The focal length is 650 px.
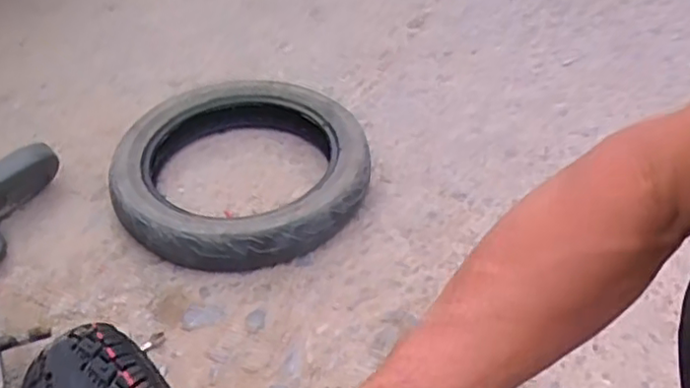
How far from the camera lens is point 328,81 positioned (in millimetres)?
1163

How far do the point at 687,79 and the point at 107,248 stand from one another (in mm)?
1012

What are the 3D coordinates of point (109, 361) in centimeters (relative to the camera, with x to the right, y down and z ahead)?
(-11.8, 8.4, 32.3)

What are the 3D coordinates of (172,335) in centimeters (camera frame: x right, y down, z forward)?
(-20.1, 16.5, 75.3)

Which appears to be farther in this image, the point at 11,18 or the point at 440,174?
the point at 11,18

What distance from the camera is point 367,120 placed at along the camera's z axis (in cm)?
108.1

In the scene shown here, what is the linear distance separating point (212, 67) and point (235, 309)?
570 millimetres

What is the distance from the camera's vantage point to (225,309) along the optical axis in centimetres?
77.8

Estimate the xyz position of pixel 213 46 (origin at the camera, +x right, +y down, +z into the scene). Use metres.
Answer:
(-0.252, -0.282, 1.235)

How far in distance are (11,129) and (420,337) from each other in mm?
877

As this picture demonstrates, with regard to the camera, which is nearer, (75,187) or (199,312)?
(199,312)

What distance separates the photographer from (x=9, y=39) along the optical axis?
1.226 m

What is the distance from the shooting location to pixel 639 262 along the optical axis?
0.358 m

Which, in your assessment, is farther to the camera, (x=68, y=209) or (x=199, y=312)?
(x=68, y=209)

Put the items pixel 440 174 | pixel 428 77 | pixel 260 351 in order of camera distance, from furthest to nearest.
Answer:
pixel 428 77 > pixel 440 174 > pixel 260 351

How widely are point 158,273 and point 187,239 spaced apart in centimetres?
7.2

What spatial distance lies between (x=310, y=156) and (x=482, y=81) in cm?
37.0

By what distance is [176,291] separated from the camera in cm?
79.9

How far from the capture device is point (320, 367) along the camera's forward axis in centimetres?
72.2

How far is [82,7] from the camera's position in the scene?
1310 mm

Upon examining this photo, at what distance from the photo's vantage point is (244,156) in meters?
0.984

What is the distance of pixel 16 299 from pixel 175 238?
0.686 ft

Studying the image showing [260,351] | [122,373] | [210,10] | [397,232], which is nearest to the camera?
[122,373]
